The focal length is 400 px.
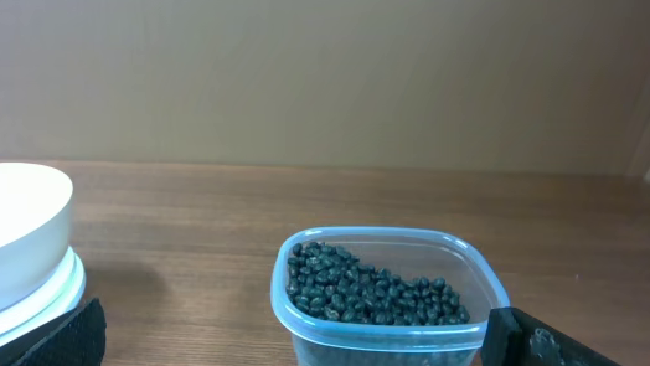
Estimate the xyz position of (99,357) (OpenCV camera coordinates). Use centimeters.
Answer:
(-5.2, 4.1, 9.0)

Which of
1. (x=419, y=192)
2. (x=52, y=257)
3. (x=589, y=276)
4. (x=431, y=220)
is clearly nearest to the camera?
(x=52, y=257)

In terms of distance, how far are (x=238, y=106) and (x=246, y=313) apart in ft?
1.108

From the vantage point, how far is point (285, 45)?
21.85 inches

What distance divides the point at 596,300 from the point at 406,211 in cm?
21.5

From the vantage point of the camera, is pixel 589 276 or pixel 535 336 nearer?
pixel 535 336

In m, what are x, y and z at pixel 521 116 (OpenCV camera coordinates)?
(0.294, -0.101, 0.618)

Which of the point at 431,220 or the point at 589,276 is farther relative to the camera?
the point at 431,220

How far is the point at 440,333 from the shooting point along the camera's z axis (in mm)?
247

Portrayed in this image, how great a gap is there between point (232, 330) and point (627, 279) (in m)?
0.399

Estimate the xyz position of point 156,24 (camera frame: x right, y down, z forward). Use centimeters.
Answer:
(-23.0, -21.8, 53.3)

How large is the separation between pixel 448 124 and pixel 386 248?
336 millimetres

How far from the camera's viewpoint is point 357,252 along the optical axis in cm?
34.5

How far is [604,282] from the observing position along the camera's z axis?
42.2cm

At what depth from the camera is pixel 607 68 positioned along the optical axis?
59.3cm

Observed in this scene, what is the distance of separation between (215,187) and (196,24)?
0.226 metres

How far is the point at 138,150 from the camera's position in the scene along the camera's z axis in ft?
2.011

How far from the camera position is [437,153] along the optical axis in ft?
2.098

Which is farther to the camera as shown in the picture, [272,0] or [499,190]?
[499,190]

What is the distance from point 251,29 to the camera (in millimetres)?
543

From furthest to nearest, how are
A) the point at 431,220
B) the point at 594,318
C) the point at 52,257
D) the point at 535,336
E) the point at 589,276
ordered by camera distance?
the point at 431,220 → the point at 589,276 → the point at 594,318 → the point at 52,257 → the point at 535,336

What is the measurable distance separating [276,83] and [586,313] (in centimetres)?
45.2

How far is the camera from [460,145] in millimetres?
636
